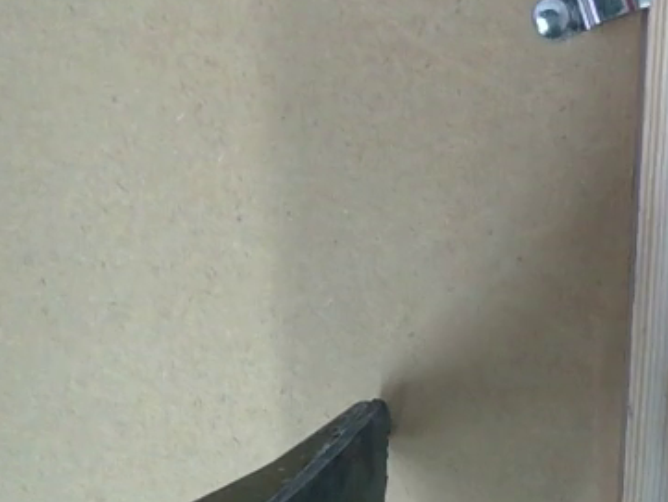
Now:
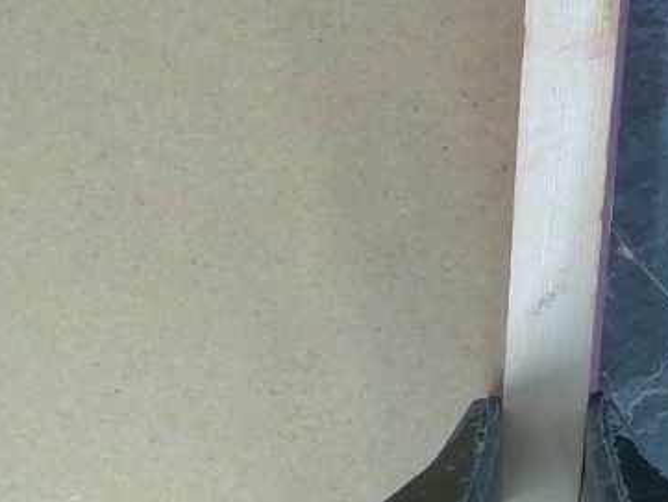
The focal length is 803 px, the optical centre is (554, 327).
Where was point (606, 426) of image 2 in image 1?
on the gripper
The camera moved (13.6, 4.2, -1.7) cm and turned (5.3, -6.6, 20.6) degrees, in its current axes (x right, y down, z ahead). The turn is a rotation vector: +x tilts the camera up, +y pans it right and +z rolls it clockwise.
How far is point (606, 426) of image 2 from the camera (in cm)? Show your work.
In image 1: it moves with the camera, so can't triangulate
Depth by eye ≈ 12.4 cm
